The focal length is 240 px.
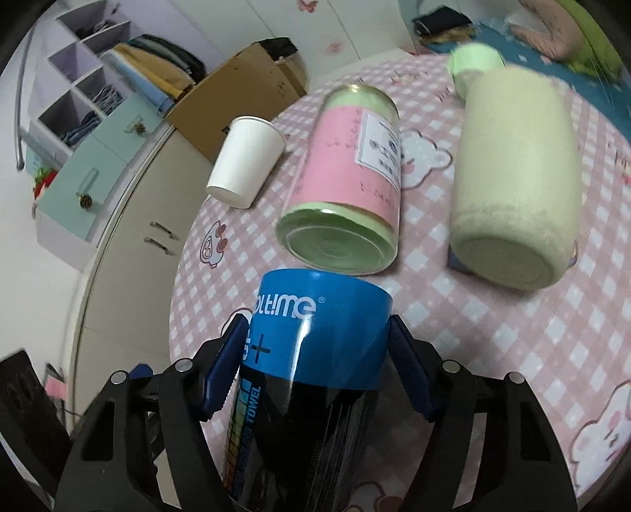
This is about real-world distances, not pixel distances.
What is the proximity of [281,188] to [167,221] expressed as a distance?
2.378ft

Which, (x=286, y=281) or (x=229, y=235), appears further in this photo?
(x=229, y=235)

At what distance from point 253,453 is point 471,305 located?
12.3cm

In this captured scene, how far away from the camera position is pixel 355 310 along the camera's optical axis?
0.086m

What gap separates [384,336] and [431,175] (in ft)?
0.417

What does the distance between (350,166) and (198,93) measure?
93.5 centimetres

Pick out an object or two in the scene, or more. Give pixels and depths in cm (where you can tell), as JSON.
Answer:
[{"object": "pink checked table", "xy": [513, 335], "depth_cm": 8.9}, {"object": "green cap", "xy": [480, 60]}, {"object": "pink-labelled green can", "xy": [347, 189], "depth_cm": 10.6}, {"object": "blue band", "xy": [312, 355]}]

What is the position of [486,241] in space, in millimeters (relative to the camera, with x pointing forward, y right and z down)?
(76, 65, -6)

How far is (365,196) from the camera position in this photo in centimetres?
10.7

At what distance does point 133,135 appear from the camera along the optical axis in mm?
722

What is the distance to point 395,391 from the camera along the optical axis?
109mm

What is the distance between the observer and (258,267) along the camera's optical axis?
203 millimetres

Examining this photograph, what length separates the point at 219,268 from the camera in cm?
23.3

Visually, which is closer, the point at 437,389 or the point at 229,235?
the point at 437,389

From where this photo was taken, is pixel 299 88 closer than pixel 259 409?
No

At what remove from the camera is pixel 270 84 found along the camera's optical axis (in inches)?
29.53

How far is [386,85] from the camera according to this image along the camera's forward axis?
250mm

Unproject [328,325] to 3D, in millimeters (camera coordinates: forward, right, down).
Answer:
(82, 5, 24)
